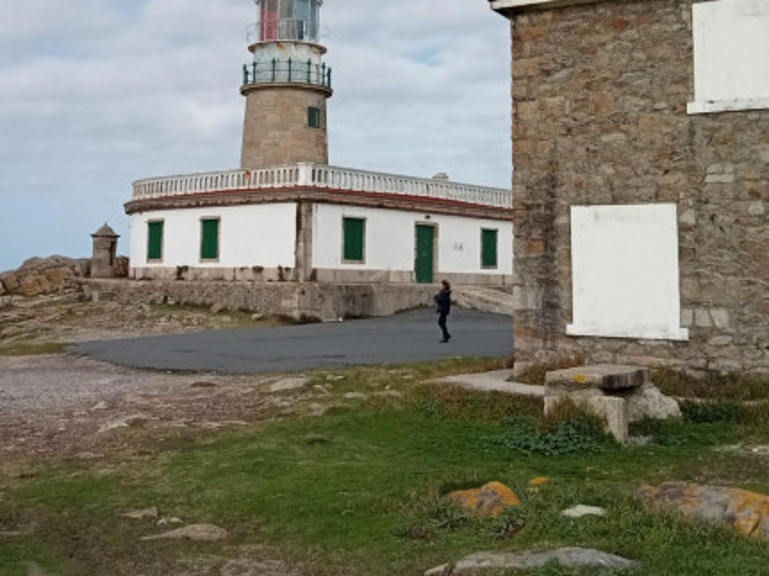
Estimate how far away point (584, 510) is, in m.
5.84
